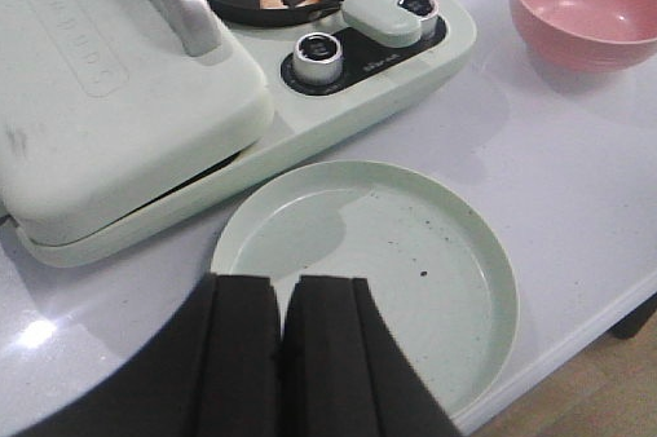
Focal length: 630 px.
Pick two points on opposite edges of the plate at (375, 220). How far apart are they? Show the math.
Actual size ~ 18.0 cm
Edges: (261, 187), (513, 341)
Size in the image = sqrt((513 - 261)**2 + (341 - 187)**2) = 295 px
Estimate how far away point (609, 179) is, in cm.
45.7
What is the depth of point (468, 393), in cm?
35.3
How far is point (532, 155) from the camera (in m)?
0.471
